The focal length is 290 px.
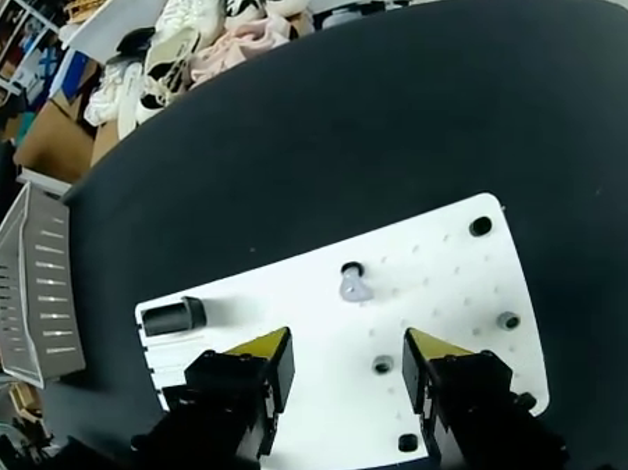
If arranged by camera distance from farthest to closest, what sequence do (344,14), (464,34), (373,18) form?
(344,14) > (373,18) > (464,34)

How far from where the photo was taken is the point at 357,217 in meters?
0.188

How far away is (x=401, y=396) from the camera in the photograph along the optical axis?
0.157 m

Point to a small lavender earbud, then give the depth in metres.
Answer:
[355,284], 0.142 metres

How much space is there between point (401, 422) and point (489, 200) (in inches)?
5.99

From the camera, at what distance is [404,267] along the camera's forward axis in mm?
167

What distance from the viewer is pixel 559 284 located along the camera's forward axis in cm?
14.2

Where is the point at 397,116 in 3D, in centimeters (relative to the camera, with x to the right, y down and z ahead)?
(5.8, -8.4, 18.9)

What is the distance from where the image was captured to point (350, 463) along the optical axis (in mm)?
160

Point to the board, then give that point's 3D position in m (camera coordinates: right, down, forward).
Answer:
(454, 276), at (0.082, 0.025, 0.158)

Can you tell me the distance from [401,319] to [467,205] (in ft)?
0.263

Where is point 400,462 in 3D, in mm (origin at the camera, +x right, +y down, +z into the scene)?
(54, 162, 155)

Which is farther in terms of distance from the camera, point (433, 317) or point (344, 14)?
point (344, 14)

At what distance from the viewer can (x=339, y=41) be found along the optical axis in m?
0.213

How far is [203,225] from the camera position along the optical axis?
8.73 inches

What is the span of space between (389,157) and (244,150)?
112mm

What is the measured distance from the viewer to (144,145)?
26.3cm

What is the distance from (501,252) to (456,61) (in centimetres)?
15.1

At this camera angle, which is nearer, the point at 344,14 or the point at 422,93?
the point at 422,93
